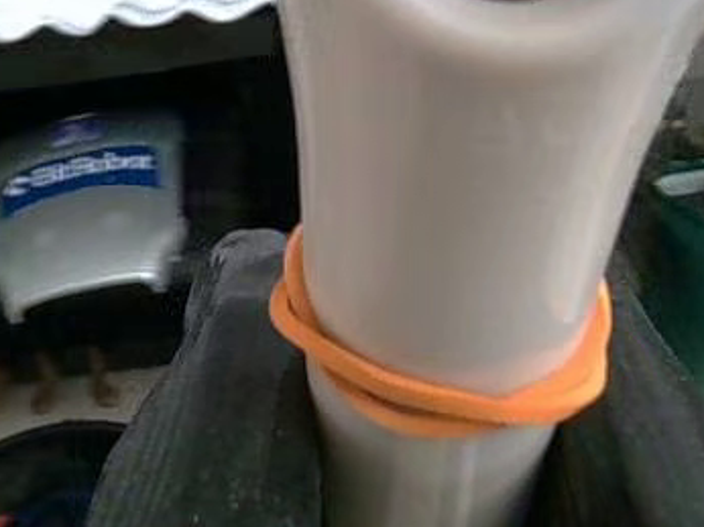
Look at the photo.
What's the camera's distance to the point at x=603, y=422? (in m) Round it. 0.06 m.
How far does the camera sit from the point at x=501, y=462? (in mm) 64 mm.
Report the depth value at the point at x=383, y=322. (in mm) 57 mm.
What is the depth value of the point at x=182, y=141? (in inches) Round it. 31 in.
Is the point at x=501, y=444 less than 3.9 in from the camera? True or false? True.
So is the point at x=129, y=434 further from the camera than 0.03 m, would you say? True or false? True.
